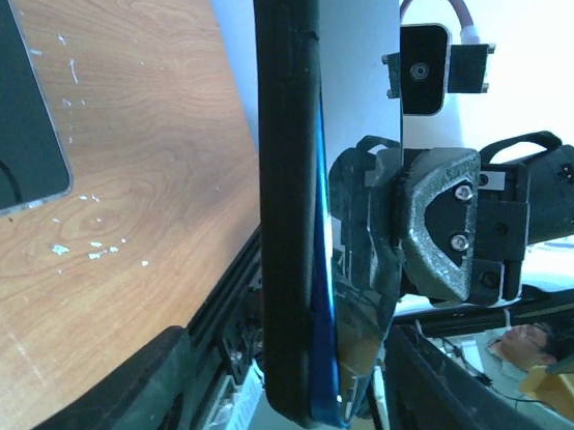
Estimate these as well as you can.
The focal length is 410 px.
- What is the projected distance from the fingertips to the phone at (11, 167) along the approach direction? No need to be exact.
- approximately 146 mm
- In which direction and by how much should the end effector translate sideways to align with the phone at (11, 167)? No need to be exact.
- left by 161 mm
